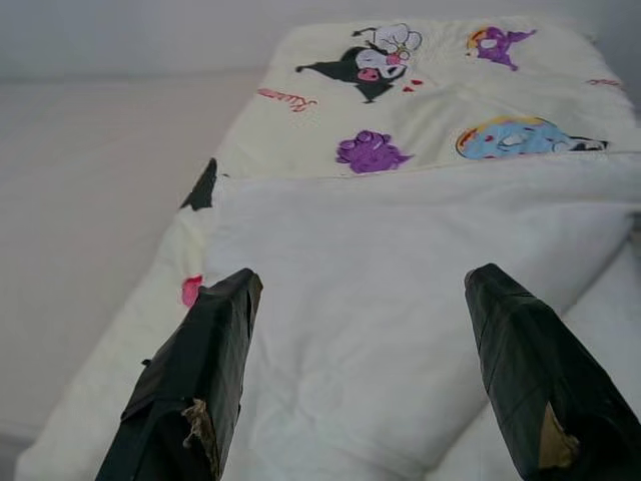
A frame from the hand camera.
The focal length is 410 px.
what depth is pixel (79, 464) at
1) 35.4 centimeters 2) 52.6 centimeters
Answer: 1)
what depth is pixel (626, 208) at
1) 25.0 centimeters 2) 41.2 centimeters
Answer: 2)
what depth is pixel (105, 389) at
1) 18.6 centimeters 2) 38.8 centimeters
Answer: 2)
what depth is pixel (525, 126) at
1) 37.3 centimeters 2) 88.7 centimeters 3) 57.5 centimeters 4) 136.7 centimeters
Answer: 3)
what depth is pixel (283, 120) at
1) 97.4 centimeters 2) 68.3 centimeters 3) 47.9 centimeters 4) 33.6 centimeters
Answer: 2)
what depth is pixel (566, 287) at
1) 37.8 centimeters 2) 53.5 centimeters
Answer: 1)
